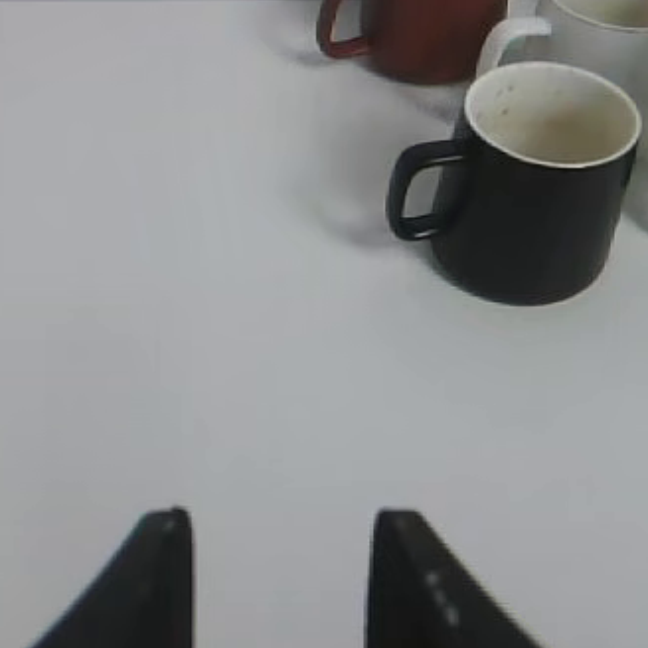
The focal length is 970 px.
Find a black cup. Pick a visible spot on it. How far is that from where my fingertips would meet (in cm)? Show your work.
Where the fingertips would meet: at (275, 576), depth ≈ 12.0 cm
Black cup: at (538, 182), depth ≈ 43.1 cm
Ahead = object depth − fingertip depth = 43.1 − 12.0 = 31.1 cm
Right of the fingertips ≈ 12.2 cm
Down from the fingertips ≈ -9.2 cm
Straight-line distance = √(ahead² + right² + down²) = √(31.1² + 12.2² + (-9.2)²) = 34.7 cm
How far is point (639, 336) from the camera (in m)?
0.472
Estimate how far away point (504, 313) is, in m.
0.482
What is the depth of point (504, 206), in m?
0.449
